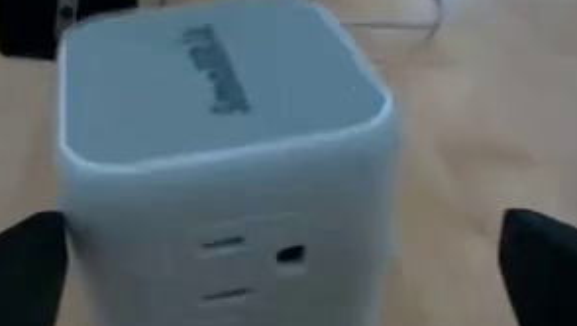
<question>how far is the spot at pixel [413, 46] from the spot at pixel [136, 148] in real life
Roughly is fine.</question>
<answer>I'd say 36 cm.</answer>
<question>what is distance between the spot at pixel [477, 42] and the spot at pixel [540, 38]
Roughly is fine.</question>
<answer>4 cm or so.</answer>
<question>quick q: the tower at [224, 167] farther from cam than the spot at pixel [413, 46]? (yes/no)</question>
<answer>No</answer>
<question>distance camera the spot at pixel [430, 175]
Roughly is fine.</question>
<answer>Approximately 32 cm.</answer>
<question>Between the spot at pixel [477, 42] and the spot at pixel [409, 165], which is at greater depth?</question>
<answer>The spot at pixel [477, 42] is further away.</answer>
